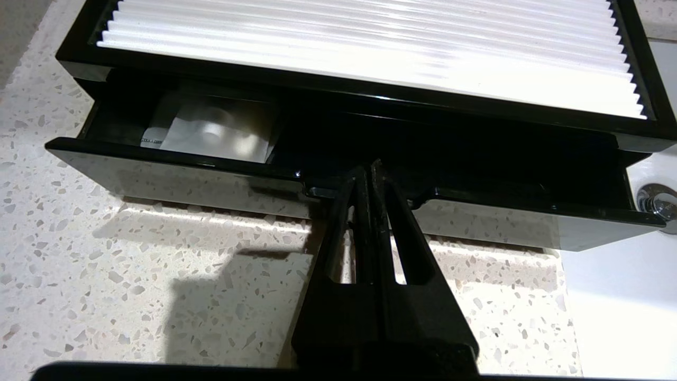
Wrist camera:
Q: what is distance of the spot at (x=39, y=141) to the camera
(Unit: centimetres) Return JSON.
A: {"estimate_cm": 17.0}
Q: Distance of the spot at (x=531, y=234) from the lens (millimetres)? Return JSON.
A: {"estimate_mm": 141}
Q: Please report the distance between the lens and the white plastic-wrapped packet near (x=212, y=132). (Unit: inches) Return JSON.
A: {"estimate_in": 5.5}
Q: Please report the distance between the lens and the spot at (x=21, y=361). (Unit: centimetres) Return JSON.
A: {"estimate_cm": 13.5}
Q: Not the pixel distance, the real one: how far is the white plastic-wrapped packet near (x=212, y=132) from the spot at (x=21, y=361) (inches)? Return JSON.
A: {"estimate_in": 4.6}
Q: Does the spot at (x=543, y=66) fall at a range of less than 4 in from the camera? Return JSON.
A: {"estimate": false}
